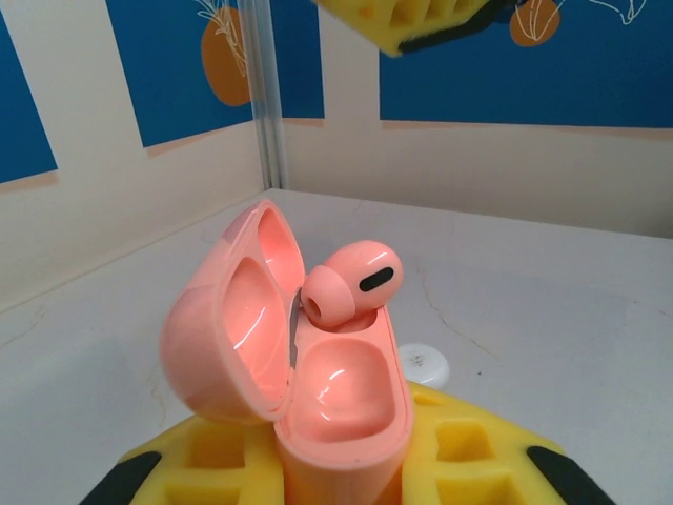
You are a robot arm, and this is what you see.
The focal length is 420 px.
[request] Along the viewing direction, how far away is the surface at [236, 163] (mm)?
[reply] 775 mm
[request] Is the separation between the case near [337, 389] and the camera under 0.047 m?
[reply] no
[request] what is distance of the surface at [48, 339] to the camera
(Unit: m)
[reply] 0.402 m
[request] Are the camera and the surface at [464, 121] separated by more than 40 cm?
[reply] yes
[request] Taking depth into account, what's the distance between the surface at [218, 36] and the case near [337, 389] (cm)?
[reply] 75.8 cm
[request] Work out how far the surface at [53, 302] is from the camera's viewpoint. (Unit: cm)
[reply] 46.4 cm
